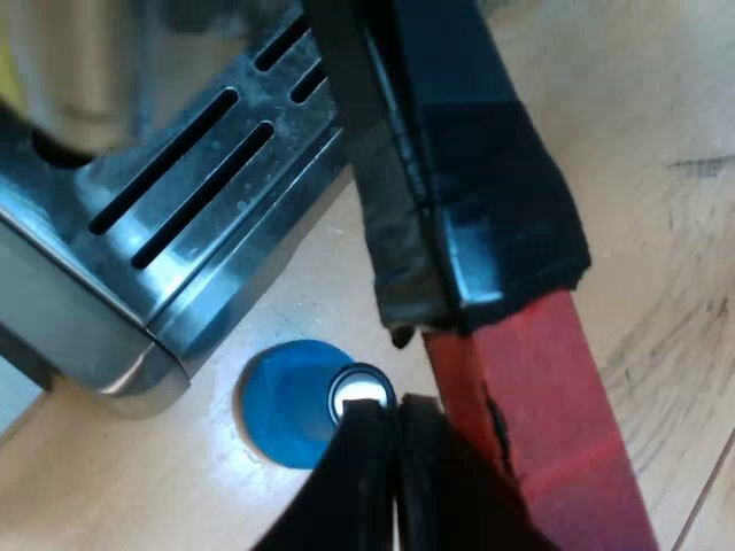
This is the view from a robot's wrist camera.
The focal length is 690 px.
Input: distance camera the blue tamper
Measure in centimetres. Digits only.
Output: 25.2
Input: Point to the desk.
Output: (655,172)
